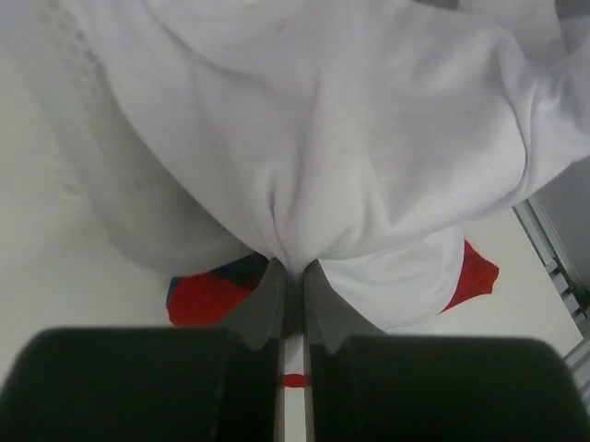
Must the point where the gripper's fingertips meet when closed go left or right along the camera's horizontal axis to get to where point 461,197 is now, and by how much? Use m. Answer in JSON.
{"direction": "right", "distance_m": 0.078}

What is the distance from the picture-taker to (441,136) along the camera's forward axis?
0.572 feet

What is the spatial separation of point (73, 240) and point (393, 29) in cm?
25.7

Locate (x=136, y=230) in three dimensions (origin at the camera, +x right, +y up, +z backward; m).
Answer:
(-0.120, -0.004, -0.269)

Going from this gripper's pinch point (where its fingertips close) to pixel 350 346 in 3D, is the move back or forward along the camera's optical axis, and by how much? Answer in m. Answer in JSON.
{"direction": "back", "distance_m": 0.112}

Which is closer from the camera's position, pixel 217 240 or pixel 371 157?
pixel 371 157

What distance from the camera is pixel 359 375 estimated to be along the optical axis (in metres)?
0.033

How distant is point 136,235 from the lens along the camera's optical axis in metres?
0.269

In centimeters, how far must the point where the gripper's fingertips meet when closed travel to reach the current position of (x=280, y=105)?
8.0

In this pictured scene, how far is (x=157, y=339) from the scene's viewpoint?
0.033 m

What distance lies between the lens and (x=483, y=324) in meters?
0.352

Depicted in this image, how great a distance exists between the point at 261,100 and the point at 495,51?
0.133m

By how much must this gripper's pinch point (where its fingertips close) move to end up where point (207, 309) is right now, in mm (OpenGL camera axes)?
(-64, -45, -117)

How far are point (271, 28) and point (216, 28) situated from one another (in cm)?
3.2

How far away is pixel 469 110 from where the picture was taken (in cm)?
18.1

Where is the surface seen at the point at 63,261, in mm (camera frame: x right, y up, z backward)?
(-170, -26, -261)

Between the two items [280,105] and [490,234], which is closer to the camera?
[280,105]

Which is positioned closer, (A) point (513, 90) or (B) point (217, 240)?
(A) point (513, 90)

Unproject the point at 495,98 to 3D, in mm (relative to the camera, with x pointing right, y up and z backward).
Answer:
(103, 66, -184)

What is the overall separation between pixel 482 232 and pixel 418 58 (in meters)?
0.209

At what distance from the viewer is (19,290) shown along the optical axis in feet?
0.841

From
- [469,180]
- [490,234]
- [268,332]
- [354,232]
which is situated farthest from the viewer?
[490,234]

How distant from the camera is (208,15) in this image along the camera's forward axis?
0.687ft

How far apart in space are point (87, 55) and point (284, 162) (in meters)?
0.193

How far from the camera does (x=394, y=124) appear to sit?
17.9 centimetres

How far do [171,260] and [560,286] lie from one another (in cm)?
40.4

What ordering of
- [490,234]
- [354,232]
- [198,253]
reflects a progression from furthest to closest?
[490,234]
[198,253]
[354,232]
